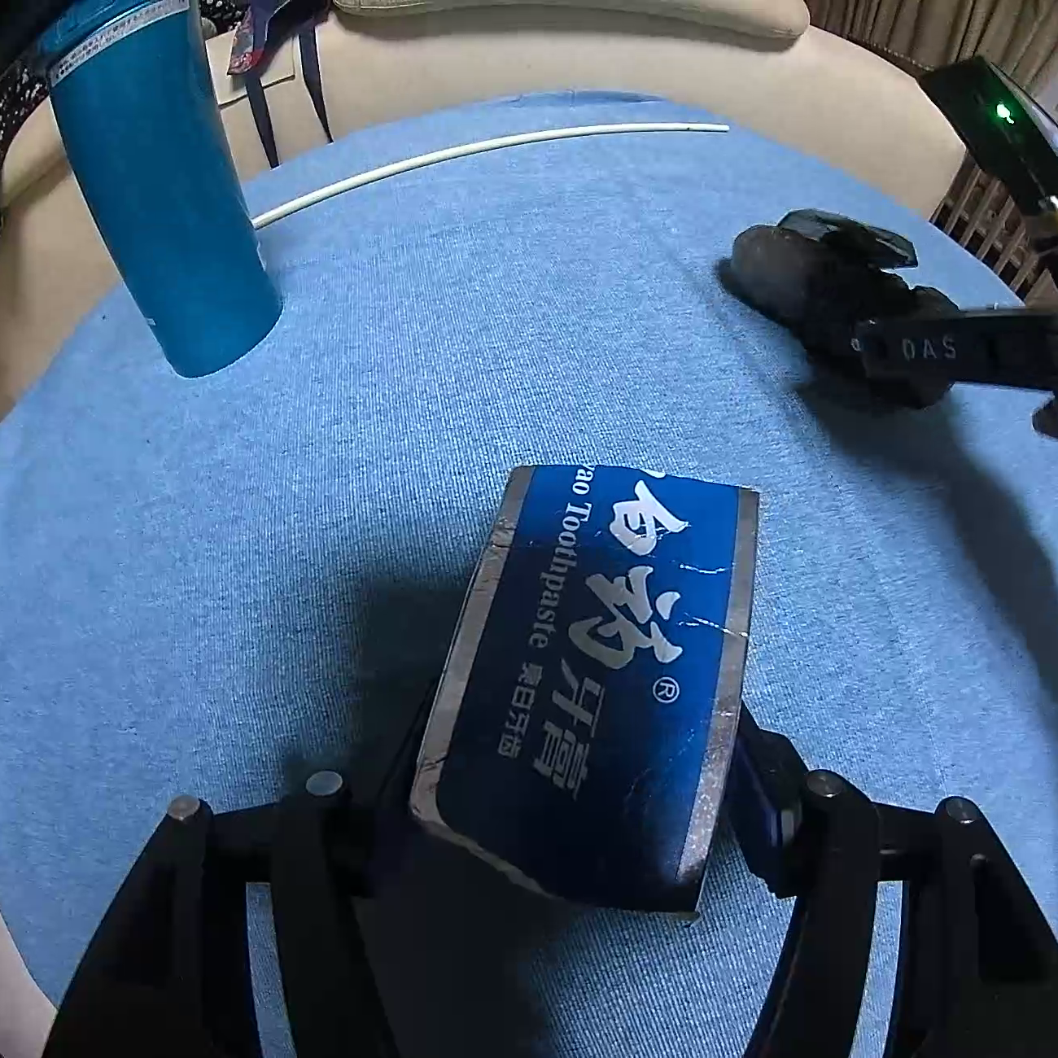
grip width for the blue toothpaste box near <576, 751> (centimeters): 5.4
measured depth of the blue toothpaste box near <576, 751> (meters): 0.081
